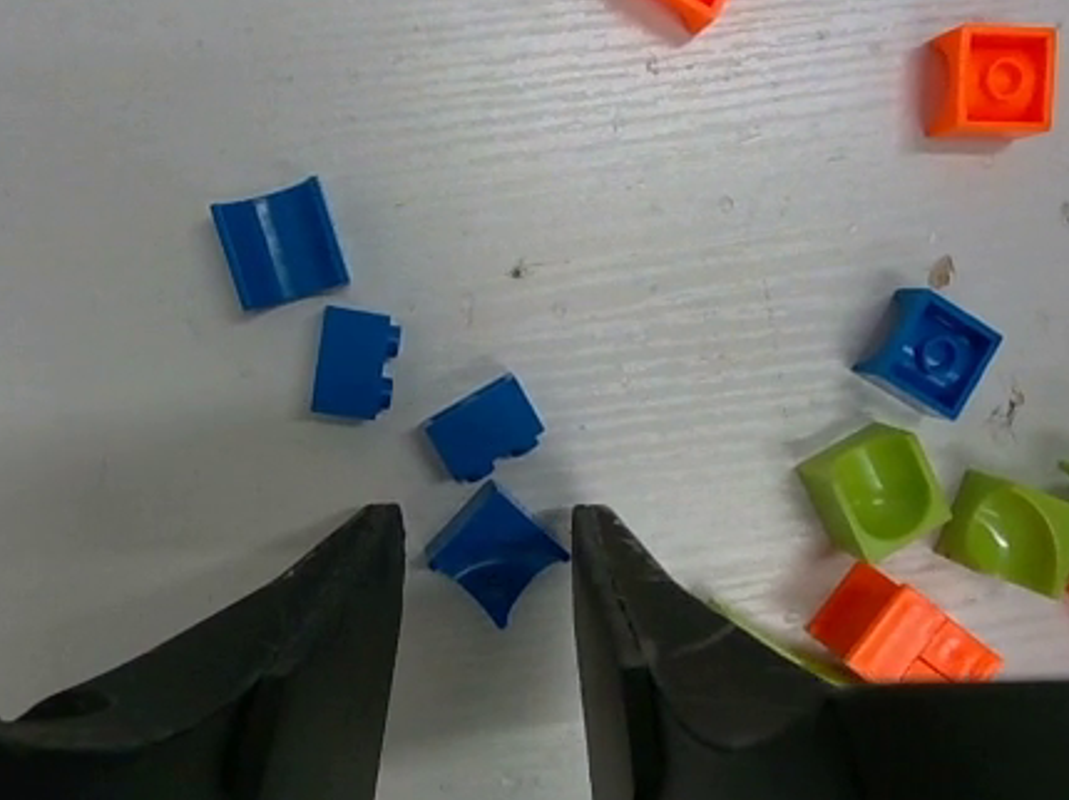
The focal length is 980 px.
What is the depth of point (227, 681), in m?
0.080
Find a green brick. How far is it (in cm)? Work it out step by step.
Position in the image: (871, 485)
Opposite edges: (846, 437), (904, 544)
Apparent size = sqrt((904 - 846)^2 + (544 - 437)^2) = 122 px
True size ≈ 1.9 cm
Depth = focal length * true size / apparent size = 980 * 1.9 / 122 = 15.3 cm
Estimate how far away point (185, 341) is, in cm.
14.5
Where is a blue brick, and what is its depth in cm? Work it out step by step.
Position in the image: (495, 547)
Opposite edges: (455, 518), (527, 583)
Apparent size = sqrt((527 - 455)^2 + (583 - 518)^2) = 97 px
True size ≈ 1.6 cm
Depth = focal length * true size / apparent size = 980 * 1.6 / 97 = 16.2 cm
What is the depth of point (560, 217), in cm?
15.1
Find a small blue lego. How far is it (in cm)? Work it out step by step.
Position in the image: (938, 349)
Opposite edges: (903, 396), (955, 305)
Apparent size = sqrt((955 - 903)^2 + (396 - 305)^2) = 105 px
True size ≈ 1.6 cm
Depth = focal length * true size / apparent size = 980 * 1.6 / 105 = 14.9 cm
